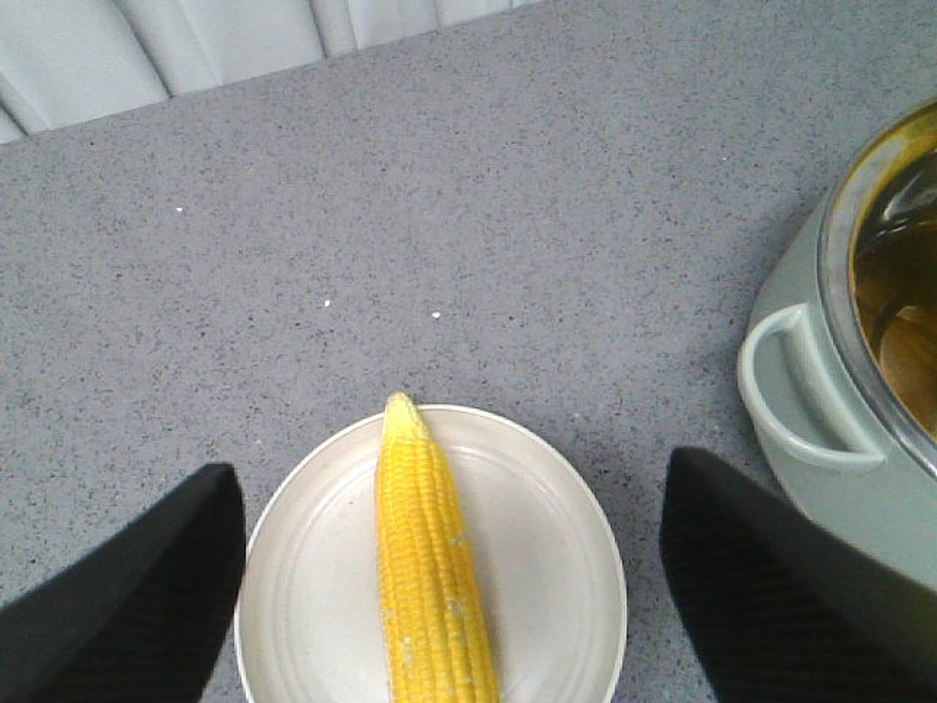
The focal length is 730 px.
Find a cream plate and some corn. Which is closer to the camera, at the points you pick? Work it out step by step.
Cream plate: at (548, 563), depth ~ 38.5 cm
Corn: at (437, 648), depth ~ 33.3 cm
Comparison: 33.3 < 38.5
Closer to the camera: corn
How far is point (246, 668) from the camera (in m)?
0.360
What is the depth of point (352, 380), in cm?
45.1
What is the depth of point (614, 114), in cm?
53.2
